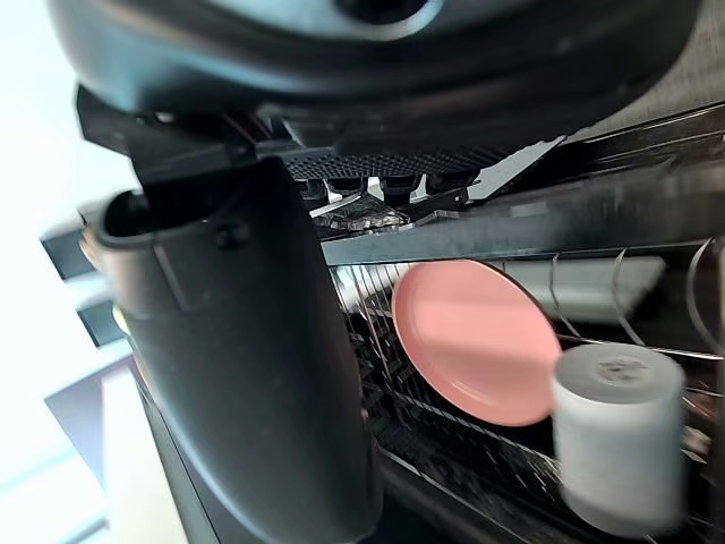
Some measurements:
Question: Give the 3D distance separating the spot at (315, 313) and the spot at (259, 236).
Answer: 0.022 metres

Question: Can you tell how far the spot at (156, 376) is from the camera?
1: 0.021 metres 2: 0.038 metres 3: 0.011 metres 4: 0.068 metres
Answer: 4: 0.068 metres

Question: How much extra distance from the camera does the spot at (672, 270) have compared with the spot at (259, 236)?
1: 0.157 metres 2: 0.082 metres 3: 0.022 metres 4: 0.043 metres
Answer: 1: 0.157 metres

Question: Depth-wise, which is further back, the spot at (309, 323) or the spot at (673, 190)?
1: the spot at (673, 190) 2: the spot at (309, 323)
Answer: 1: the spot at (673, 190)

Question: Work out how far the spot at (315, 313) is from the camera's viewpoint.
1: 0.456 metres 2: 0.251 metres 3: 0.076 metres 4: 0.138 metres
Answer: 3: 0.076 metres

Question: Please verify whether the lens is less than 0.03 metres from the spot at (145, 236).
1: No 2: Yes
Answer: 1: No

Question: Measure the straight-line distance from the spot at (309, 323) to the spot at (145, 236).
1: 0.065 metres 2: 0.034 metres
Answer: 2: 0.034 metres

